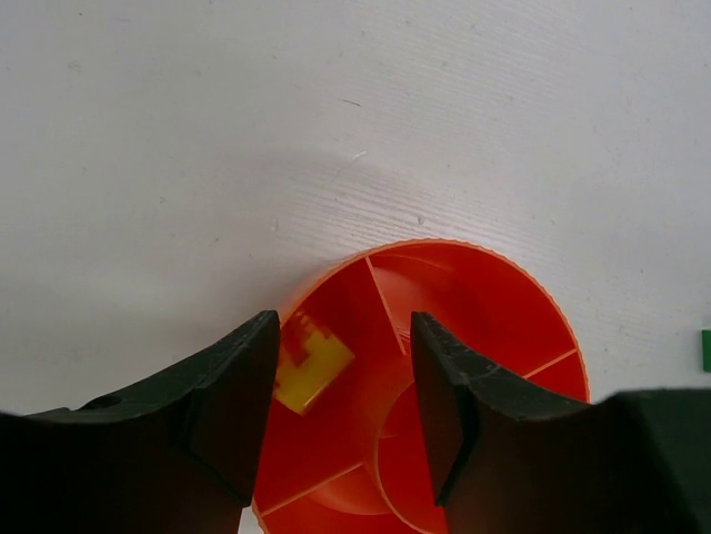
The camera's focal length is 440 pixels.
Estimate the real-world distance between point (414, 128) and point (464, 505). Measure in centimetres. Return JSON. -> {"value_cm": 23.3}
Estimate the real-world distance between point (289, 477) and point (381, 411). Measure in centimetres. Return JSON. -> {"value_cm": 6.0}
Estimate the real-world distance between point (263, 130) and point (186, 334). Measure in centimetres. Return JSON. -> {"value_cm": 12.2}
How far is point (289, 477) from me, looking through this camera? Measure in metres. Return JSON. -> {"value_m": 0.176}
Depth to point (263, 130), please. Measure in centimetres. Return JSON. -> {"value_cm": 24.8}
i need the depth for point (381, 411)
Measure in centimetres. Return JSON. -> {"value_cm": 14.6}
